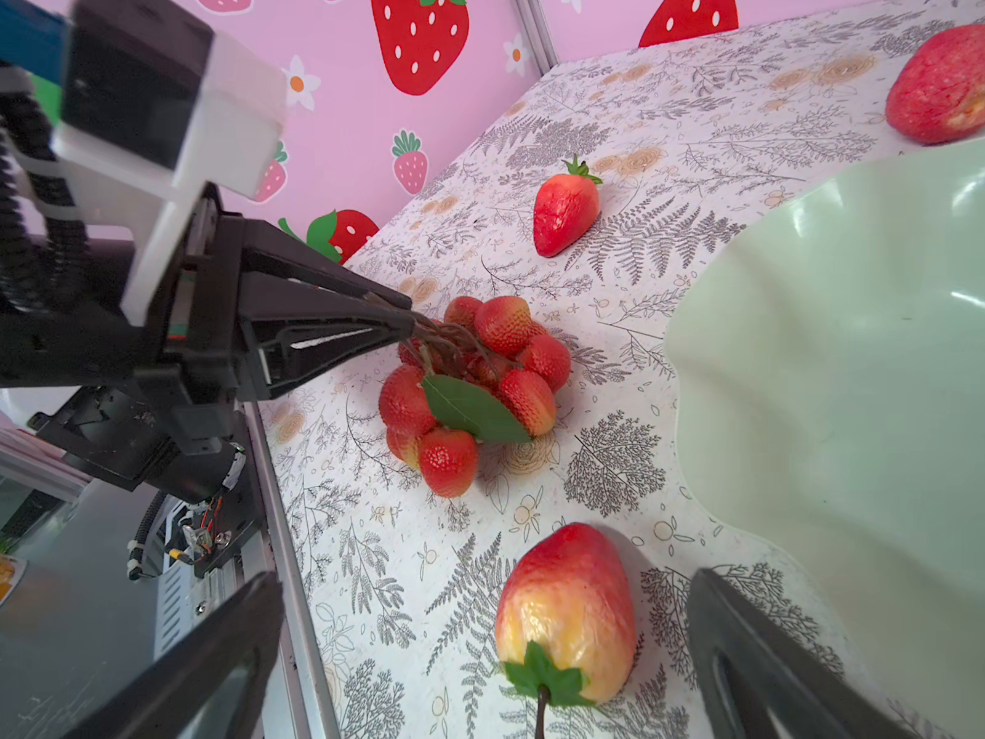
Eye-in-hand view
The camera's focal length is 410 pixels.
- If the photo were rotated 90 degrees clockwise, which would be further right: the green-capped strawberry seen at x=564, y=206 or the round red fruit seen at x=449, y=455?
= the green-capped strawberry
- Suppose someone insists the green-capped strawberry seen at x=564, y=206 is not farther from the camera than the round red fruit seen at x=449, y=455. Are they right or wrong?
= wrong
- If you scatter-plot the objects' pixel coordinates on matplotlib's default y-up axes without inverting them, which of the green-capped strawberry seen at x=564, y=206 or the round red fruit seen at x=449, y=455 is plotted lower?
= the green-capped strawberry
